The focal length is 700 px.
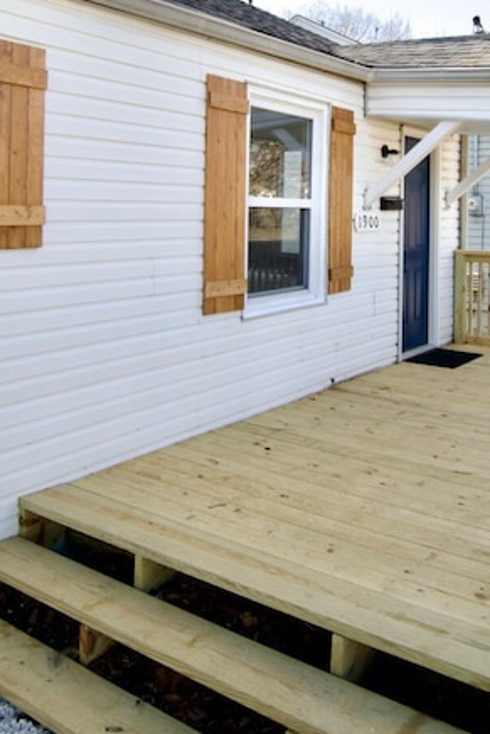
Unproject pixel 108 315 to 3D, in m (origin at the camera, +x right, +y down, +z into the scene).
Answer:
(-0.73, -0.31, 3.91)

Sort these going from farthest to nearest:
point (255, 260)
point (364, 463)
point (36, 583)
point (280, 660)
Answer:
point (255, 260) > point (364, 463) > point (36, 583) > point (280, 660)

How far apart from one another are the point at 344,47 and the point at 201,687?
17.6 ft

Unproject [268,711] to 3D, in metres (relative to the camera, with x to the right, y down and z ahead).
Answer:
(0.09, 1.00, 2.47)

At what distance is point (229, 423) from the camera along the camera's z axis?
4876 millimetres

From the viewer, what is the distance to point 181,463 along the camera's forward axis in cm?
415

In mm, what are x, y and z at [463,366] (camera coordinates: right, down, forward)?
(2061, -48, 6607)

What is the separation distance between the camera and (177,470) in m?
4.04

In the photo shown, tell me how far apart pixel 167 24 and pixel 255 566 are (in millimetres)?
2861

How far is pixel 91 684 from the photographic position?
9.54ft

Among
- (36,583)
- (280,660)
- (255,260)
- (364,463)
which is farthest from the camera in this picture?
(255,260)

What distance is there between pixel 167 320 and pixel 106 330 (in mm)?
456

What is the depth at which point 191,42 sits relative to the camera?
13.0 ft

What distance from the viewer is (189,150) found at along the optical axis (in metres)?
4.14

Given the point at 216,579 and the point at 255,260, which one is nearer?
the point at 216,579

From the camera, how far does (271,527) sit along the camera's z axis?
331 cm

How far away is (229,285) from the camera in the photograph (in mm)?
4596

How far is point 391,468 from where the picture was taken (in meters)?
4.05

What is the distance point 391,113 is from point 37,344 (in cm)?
361

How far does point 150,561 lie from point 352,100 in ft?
13.1

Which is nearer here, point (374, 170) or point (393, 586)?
point (393, 586)

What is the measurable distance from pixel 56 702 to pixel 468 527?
1751 millimetres

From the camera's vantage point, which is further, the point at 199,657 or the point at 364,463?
the point at 364,463
